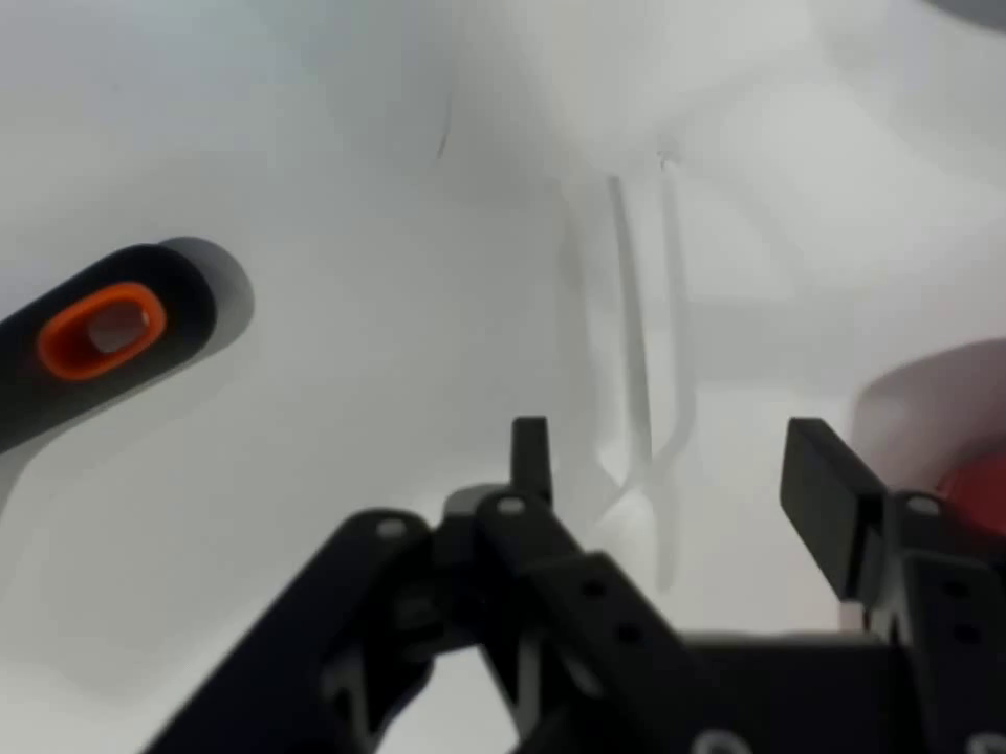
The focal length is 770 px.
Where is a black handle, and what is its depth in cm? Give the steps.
Pixel: (37, 370)
Endpoints: (11, 316), (68, 419)
Size in the image = sqrt((68 - 11)^2 + (419 - 316)^2) = 118 px
True size ≈ 3.4 cm
Distance from the camera = focal length * true size / size in the image = 770 * 3.4 / 118 = 22.2 cm
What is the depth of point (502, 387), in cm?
26.2
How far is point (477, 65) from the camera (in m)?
0.23
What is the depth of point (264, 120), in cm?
23.6
